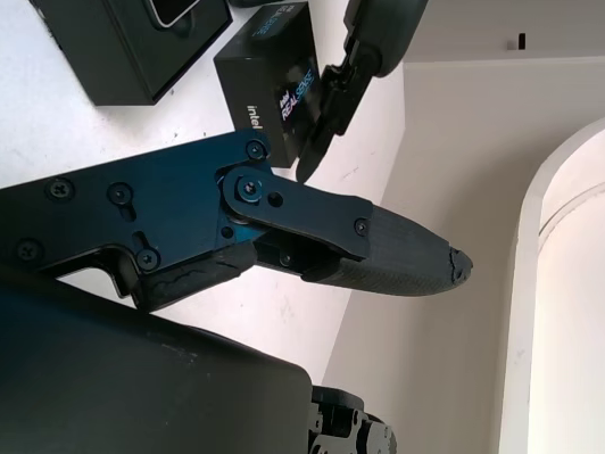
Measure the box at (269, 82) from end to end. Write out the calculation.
Physical span ≈ 12.2 cm
Edges: (258, 10), (282, 166)
Apparent span = sqrt((282 - 258)^2 + (166 - 10)^2) = 158 px
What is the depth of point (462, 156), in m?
1.027
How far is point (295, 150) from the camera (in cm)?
36.4
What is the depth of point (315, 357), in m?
0.656
